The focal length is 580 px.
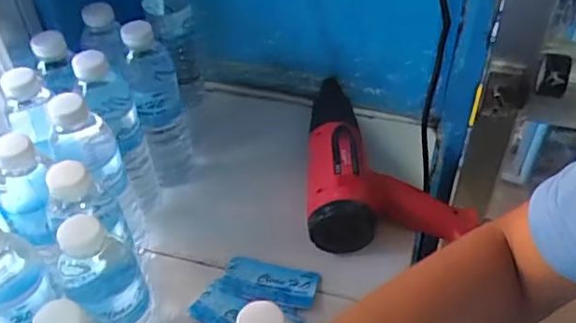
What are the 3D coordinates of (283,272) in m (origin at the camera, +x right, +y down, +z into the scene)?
(-0.005, 0.123, 0.641)

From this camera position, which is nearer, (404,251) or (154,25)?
(404,251)

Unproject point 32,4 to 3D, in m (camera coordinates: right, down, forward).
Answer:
(-0.256, -0.156, 0.601)

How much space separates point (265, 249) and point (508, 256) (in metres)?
0.36

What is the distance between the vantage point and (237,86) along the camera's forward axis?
35.80 inches

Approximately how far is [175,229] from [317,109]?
301mm

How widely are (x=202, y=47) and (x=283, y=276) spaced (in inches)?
15.65

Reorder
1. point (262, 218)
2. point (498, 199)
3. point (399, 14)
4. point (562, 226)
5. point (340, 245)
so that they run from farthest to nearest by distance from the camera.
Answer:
point (399, 14) → point (498, 199) → point (262, 218) → point (340, 245) → point (562, 226)

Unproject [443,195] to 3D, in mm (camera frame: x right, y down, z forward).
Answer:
(237, 52, 879)

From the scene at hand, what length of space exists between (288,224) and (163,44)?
30.4 cm

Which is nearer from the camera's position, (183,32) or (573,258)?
(573,258)

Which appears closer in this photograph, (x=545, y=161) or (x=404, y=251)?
(x=404, y=251)

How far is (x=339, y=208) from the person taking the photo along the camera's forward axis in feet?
2.02

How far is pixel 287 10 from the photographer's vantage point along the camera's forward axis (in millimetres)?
911

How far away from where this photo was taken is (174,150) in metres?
0.74

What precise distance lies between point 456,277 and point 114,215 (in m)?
0.29

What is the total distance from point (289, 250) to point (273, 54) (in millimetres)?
358

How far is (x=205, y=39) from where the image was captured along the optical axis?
2.829 ft

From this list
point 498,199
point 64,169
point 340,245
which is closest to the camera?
point 64,169

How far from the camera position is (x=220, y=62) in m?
0.92

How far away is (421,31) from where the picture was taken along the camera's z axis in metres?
1.03

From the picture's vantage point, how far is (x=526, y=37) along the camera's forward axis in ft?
2.33

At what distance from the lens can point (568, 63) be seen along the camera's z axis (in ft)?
1.95
